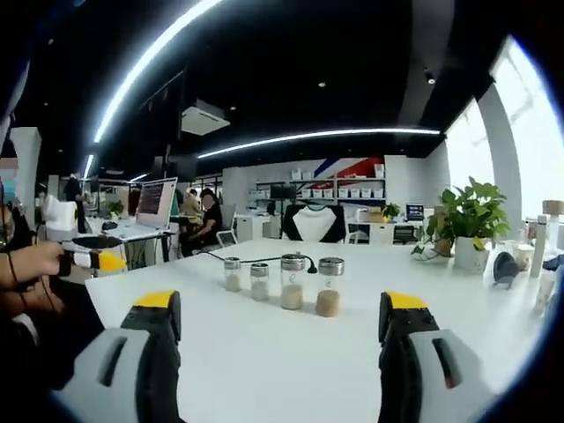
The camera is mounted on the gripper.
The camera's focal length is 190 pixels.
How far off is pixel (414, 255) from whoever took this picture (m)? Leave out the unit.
0.74
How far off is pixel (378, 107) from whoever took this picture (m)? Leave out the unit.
2.64
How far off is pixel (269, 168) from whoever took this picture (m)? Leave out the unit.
5.76
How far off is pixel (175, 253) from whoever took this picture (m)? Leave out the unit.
2.02
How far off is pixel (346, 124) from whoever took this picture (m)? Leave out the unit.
3.49
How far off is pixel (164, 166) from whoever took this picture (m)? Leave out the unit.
0.83
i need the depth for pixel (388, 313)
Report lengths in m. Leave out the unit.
0.08
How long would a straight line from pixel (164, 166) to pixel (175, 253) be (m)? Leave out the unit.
1.57
